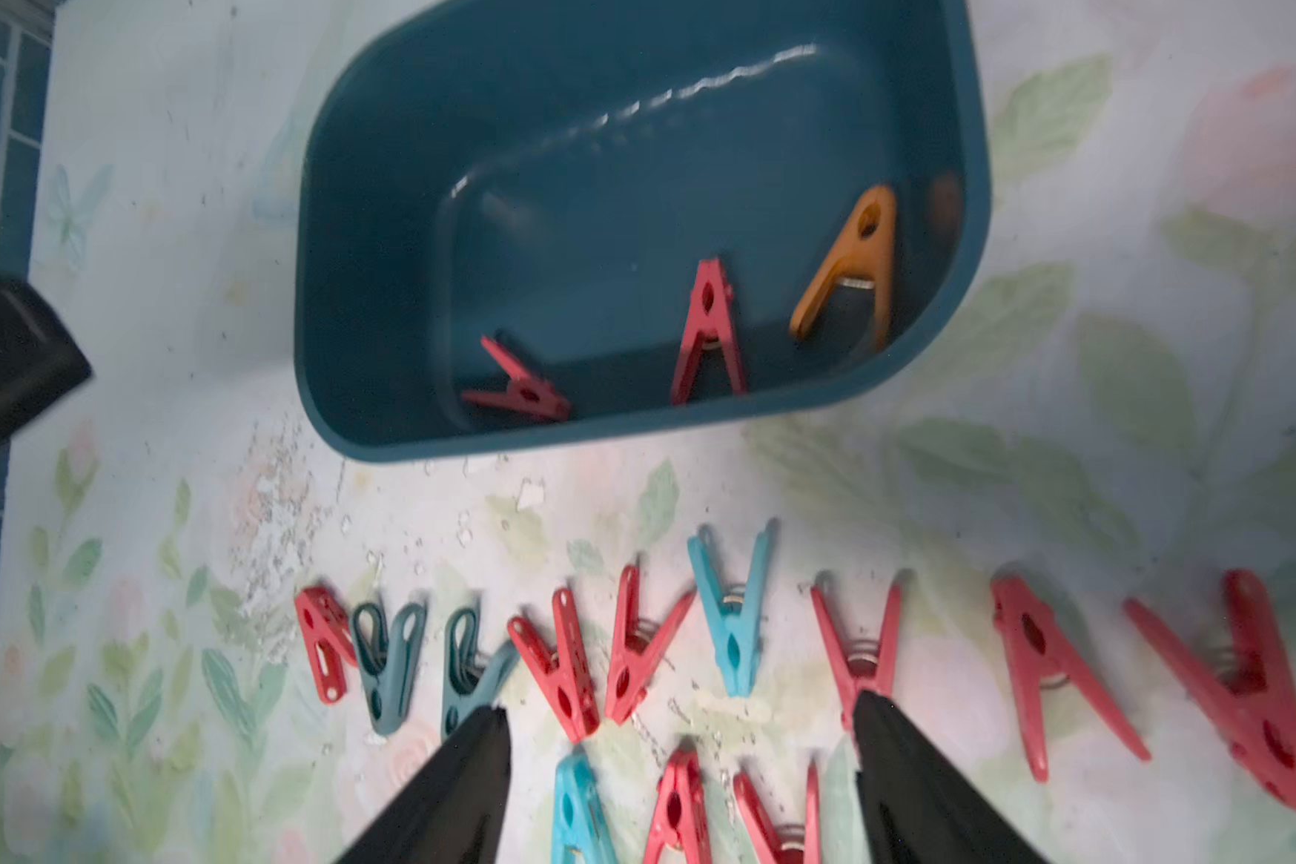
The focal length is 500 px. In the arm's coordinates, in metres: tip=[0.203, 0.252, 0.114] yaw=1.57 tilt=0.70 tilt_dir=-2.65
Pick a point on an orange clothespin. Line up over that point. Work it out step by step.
Orange clothespin: pixel (862, 254)
Where the gripper would land: (772, 614)
Offset right in the image: about 0.037 m
Offset up in the image: about 0.122 m
Image right, in the arm's axes = (cos(yaw), sin(yaw)) = (cos(1.57), sin(1.57)) = (0.001, 1.000)
Image up, in the arm's axes = (-sin(yaw), cos(yaw)) = (-1.000, 0.001)
Move = offset right * image right + offset up * image up = 0.037 * (0.001, 1.000) + 0.122 * (-1.000, 0.001) = (-0.122, 0.037) m
Goal = tip + move = (0.203, 0.252) + (-0.122, 0.037) = (0.081, 0.289) m
Distance to move = sqrt((-0.122)^2 + 0.037^2) = 0.127 m
Already lined up (within 0.02 m)? 0.127 >= 0.02, so no
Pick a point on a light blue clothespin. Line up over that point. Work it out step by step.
Light blue clothespin: pixel (733, 618)
Where the gripper would land: (772, 614)
Offset right in the image: about -0.012 m
Offset up in the image: about 0.000 m
Image right, in the arm's axes = (cos(yaw), sin(yaw)) = (cos(1.57), sin(1.57)) = (0.001, 1.000)
Image up, in the arm's axes = (-sin(yaw), cos(yaw)) = (-1.000, 0.001)
Move = offset right * image right + offset up * image up = -0.012 * (0.001, 1.000) + 0.000 * (-1.000, 0.001) = (0.000, -0.012) m
Goal = tip + move = (0.203, 0.252) + (0.000, -0.012) = (0.203, 0.240) m
Distance to move = sqrt(0.000^2 + (-0.012)^2) = 0.012 m
Already lined up (within 0.02 m)? 0.012 < 0.02, so yes
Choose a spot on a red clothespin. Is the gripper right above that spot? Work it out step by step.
Red clothespin: pixel (1252, 707)
Where the gripper would land: (772, 614)
Offset right in the image: about 0.133 m
Offset up in the image: about -0.013 m
Image right, in the arm's axes = (cos(yaw), sin(yaw)) = (cos(1.57), sin(1.57)) = (0.001, 1.000)
Image up, in the arm's axes = (-sin(yaw), cos(yaw)) = (-1.000, 0.001)
Move = offset right * image right + offset up * image up = 0.133 * (0.001, 1.000) + (-0.013) * (-1.000, 0.001) = (0.013, 0.133) m
Goal = tip + move = (0.203, 0.252) + (0.013, 0.133) = (0.216, 0.385) m
Distance to move = sqrt(0.013^2 + 0.133^2) = 0.134 m
Lined up (within 0.02 m)? 0.134 >= 0.02, so no
